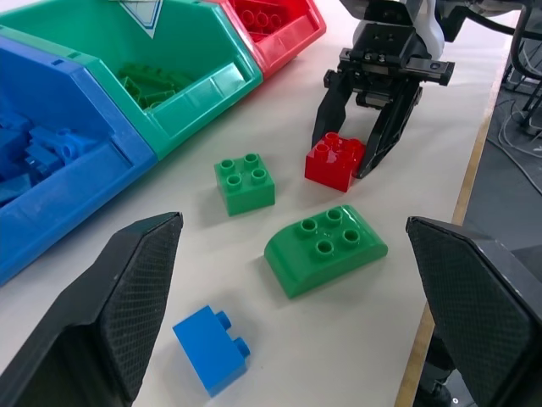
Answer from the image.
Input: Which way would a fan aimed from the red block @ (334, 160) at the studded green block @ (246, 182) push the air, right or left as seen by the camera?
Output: Left
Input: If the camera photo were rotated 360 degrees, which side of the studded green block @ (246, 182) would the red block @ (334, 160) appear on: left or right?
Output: Right
